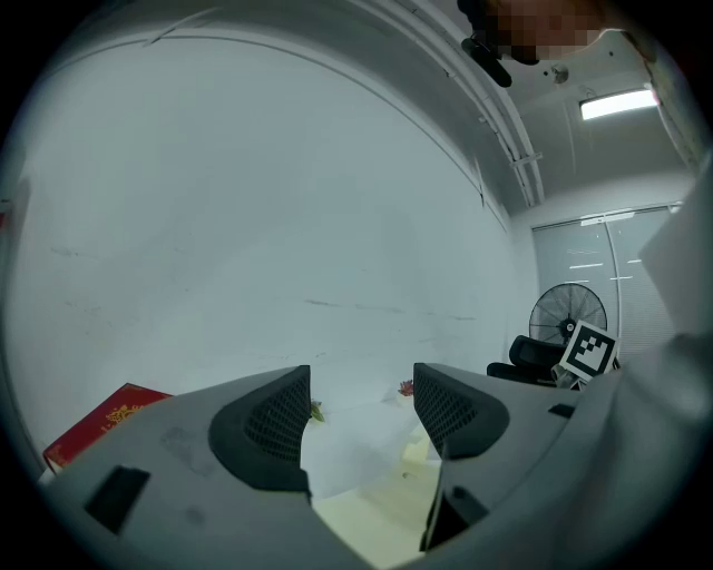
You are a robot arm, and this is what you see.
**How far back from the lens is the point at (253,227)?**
approx. 33.6 centimeters

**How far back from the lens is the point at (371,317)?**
approx. 48.7 centimeters

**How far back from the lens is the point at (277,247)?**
approx. 36.5 centimeters

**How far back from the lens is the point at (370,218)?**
approx. 51.5 centimeters

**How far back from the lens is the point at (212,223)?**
approx. 28.7 centimeters

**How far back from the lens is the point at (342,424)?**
approx. 34.8 centimeters

